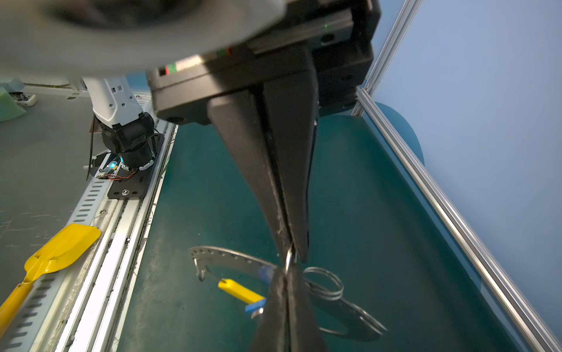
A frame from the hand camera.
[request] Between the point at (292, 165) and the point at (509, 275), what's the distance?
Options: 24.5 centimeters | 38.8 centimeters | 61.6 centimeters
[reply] 61.6 centimeters
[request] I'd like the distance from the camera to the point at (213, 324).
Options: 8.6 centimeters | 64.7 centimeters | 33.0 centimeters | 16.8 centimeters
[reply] 33.0 centimeters
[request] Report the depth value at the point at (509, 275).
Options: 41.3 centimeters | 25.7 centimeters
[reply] 41.3 centimeters
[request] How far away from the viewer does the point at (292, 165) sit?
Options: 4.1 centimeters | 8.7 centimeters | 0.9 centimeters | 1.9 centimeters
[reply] 8.7 centimeters
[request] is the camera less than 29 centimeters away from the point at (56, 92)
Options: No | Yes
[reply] No
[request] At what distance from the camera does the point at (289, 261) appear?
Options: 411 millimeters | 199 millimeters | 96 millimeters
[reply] 96 millimeters
